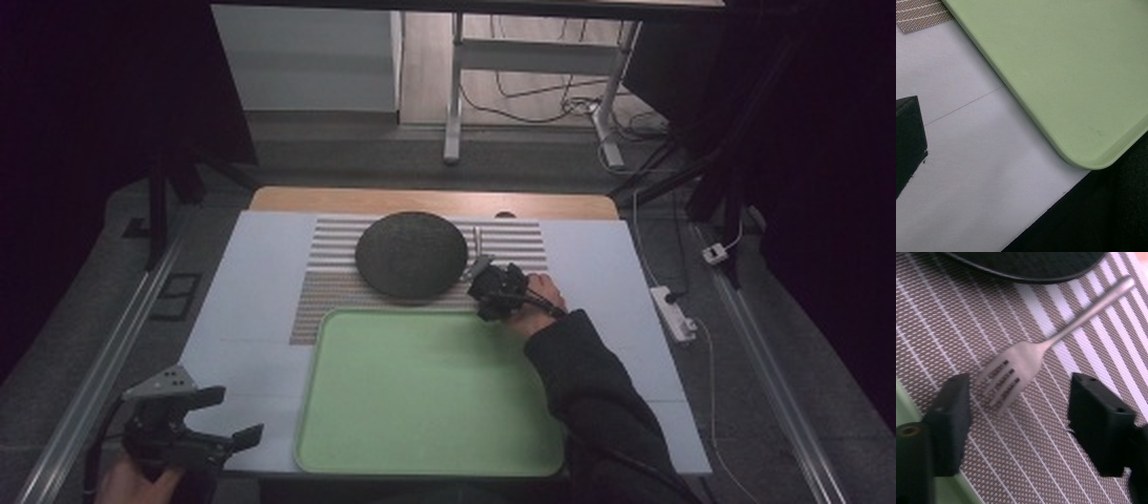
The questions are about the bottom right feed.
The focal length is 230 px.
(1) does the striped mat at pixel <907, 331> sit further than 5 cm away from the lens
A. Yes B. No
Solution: A
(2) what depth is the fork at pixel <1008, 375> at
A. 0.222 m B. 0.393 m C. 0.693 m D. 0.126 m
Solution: D
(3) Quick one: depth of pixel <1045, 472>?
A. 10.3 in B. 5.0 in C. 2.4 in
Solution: B
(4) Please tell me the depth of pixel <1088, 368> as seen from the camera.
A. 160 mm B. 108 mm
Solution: A
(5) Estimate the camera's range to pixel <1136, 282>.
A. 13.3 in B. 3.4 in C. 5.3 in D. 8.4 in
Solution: D
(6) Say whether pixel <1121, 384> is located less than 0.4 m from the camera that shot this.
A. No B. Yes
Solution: B
